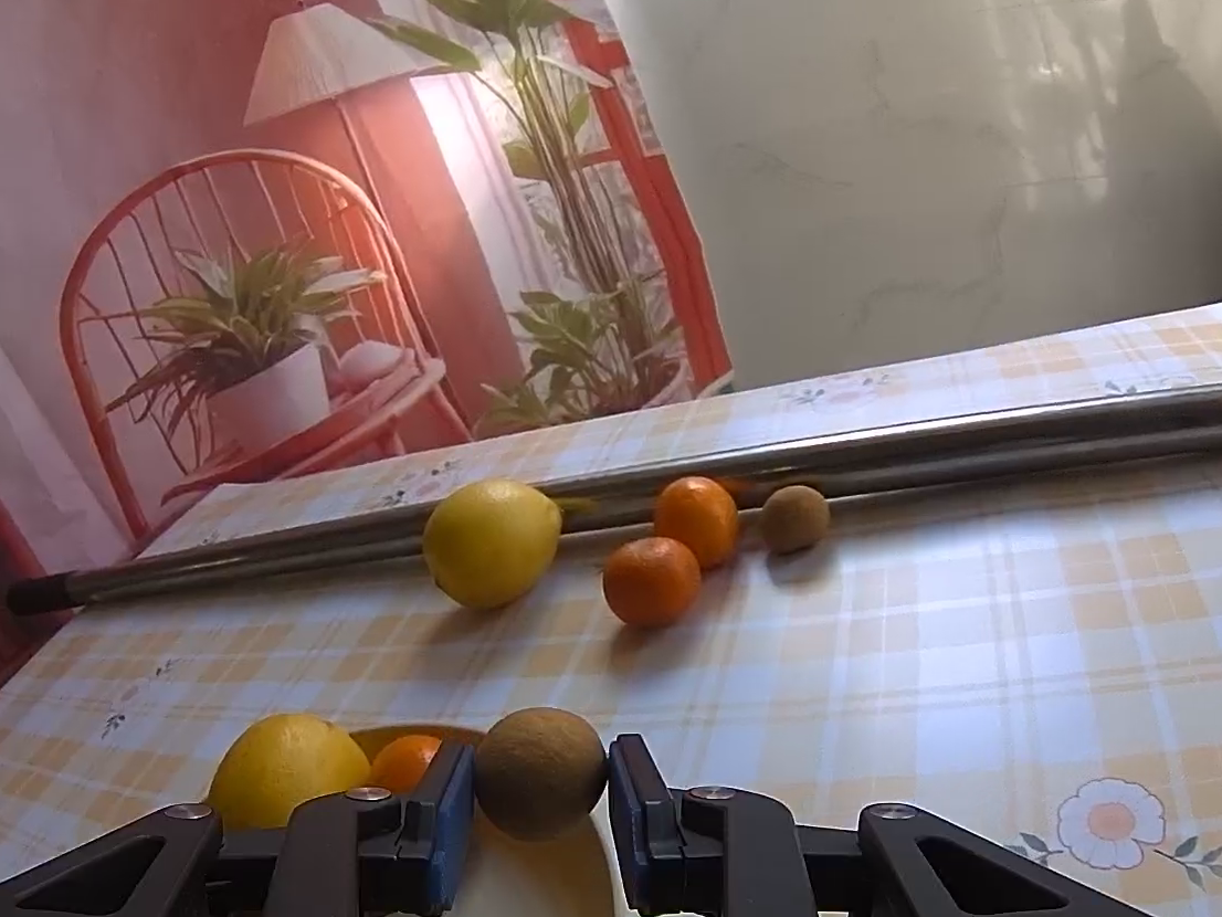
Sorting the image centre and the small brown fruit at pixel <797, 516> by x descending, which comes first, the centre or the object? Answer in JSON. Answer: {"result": "the object"}
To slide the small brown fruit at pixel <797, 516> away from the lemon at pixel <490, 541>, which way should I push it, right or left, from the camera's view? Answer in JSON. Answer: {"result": "right"}
